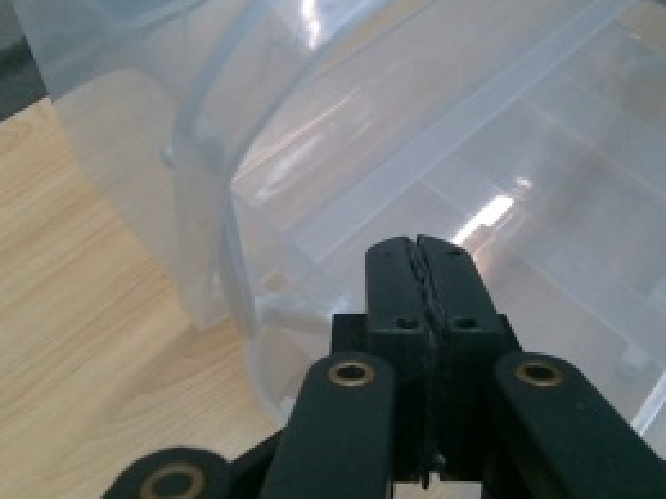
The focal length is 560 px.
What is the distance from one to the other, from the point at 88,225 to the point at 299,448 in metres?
0.363

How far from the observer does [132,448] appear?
0.310m

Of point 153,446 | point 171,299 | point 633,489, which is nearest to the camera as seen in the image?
point 633,489

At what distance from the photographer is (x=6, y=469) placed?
0.993 feet

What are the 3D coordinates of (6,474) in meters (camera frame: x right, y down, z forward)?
(-0.173, 0.120, 0.301)

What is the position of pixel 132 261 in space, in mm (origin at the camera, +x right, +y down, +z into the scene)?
(-130, 8, 369)

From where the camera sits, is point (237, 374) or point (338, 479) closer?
point (338, 479)

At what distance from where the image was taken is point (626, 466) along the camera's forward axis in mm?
55

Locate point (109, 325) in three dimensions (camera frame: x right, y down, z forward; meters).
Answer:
(-0.136, 0.046, 0.346)

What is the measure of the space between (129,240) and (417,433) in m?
0.332

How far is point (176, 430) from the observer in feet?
1.036

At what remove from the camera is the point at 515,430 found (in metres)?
0.066

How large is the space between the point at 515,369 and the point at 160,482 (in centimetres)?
4.5

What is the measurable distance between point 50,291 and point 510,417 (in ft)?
1.152

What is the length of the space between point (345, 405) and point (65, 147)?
1.351 ft

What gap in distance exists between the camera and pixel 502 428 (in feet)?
0.229

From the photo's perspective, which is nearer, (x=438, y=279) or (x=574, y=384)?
(x=574, y=384)

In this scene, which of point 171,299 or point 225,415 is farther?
point 171,299

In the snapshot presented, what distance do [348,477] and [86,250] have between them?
357 mm

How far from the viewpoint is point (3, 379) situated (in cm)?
32.7

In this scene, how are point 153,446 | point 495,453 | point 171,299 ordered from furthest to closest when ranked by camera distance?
point 171,299 → point 153,446 → point 495,453

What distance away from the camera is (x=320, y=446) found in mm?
60

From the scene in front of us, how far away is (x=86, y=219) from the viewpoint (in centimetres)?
38.4
